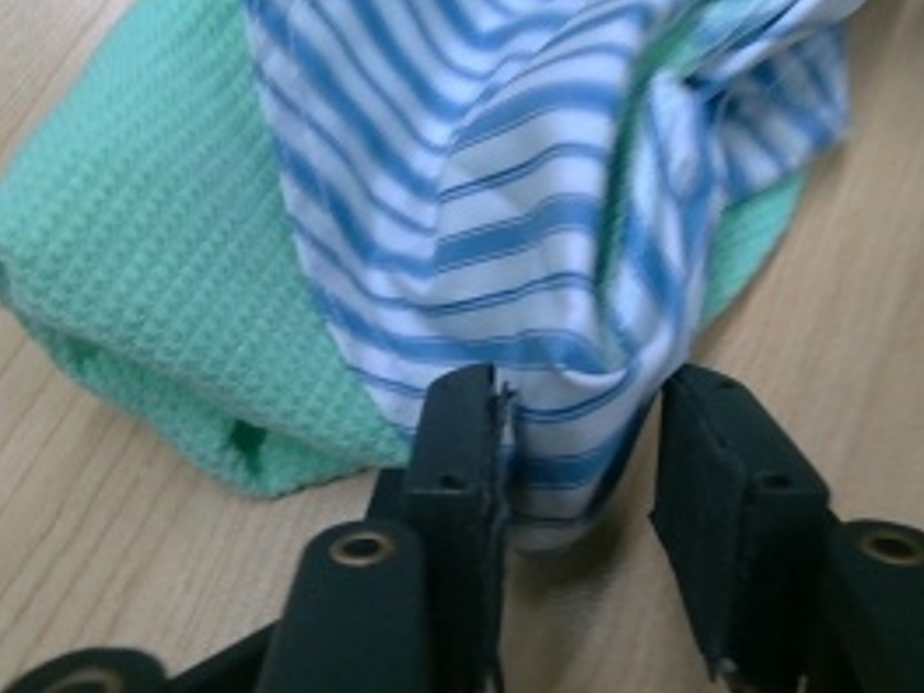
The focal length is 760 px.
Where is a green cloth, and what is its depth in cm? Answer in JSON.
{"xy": [152, 281], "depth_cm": 10.6}
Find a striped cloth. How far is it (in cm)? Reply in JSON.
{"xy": [530, 176], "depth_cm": 9.7}
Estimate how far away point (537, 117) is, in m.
0.097
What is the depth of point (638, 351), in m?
0.091
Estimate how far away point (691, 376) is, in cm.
9.2
